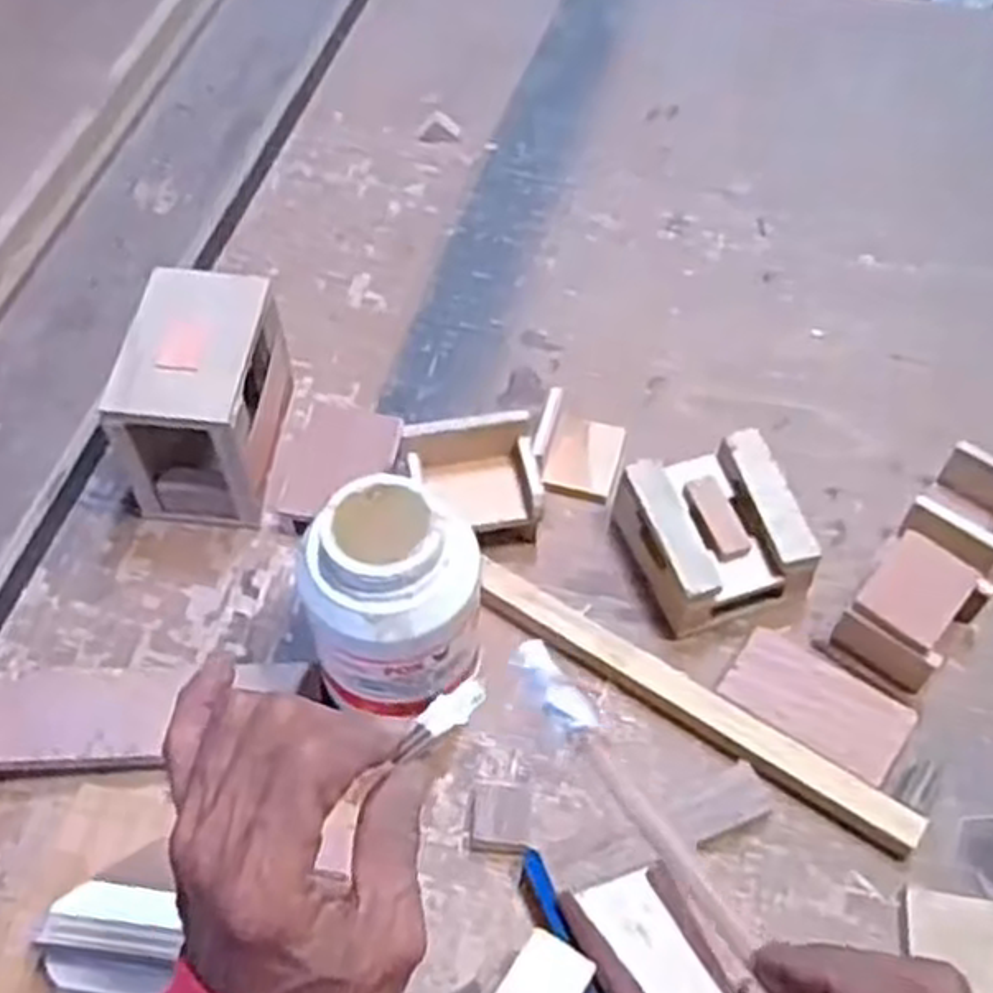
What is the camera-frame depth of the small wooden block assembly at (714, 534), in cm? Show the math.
Edges: (629, 561), (797, 498)
Real size across the view ≈ 11.5 cm
Size in pixels = √((797 - 629)² + (561 - 498)²) = 179 px
Focal length ≈ 1090 px
Distance from the camera = focal length · real size / size in pixels = 1090 · 11.5 / 179 = 70.0 cm
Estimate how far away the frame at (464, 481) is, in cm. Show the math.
Edges: (401, 463), (538, 463)
Real size across the view ≈ 9.0 cm
Size in pixels = 538 - 401 = 137 px
Distance from the camera = focal length · real size / size in pixels = 1090 · 9.0 / 137 = 71.6 cm
